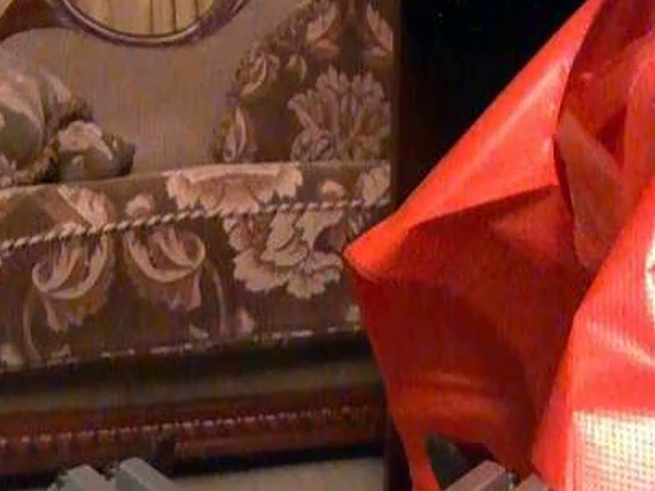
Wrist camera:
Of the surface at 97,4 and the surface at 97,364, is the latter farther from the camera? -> Nope.
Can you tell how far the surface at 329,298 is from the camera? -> 35.1 inches.
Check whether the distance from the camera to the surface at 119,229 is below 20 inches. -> Nope.
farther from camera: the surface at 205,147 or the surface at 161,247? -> The surface at 205,147.
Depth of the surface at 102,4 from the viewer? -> 85.1 inches.
